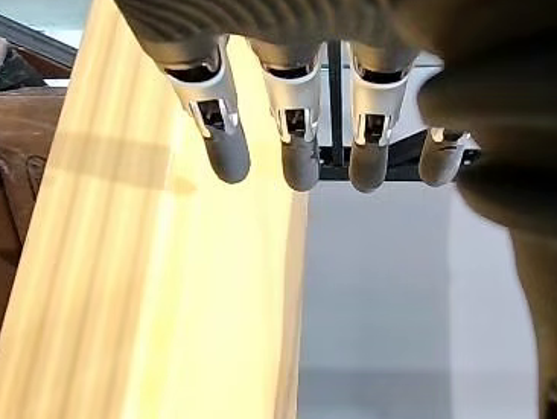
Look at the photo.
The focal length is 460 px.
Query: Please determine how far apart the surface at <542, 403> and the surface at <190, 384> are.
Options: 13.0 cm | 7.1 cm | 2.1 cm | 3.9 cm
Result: 13.0 cm
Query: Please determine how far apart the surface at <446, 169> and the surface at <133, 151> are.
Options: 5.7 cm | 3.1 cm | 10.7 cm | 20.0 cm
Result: 10.7 cm
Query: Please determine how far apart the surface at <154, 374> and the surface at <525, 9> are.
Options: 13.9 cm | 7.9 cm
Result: 13.9 cm
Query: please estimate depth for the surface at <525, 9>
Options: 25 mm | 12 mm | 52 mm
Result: 52 mm
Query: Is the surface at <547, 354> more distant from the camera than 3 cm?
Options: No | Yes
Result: Yes
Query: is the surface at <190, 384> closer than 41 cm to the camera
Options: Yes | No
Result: Yes
